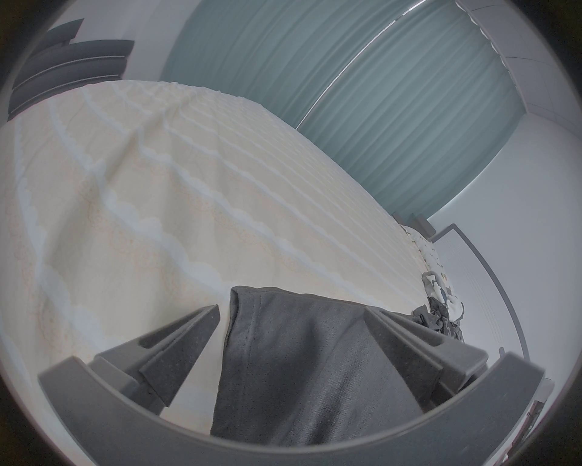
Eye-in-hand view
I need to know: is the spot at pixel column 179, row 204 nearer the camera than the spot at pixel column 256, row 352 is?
Nope.
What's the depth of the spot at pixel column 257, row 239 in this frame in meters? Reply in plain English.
0.158 meters from the camera.
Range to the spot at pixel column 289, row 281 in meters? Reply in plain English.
0.149 meters, roughly.
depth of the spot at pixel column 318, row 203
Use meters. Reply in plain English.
It's 0.316 meters away.
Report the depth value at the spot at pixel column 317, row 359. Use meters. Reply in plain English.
I'd estimate 0.102 meters.
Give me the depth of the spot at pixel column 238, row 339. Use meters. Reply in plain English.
Roughly 0.083 meters.
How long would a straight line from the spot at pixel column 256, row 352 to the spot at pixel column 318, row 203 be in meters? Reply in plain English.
They're about 0.280 meters apart.
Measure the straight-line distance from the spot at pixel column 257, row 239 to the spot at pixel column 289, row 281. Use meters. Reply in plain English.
0.052 meters
